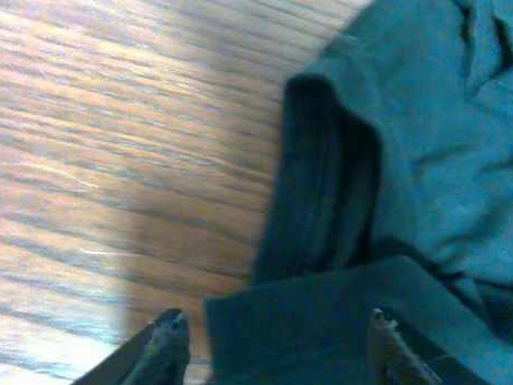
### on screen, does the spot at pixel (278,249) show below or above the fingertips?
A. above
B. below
A. above

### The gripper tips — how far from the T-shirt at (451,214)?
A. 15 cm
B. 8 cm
B. 8 cm

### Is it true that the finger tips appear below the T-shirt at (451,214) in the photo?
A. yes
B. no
A. yes

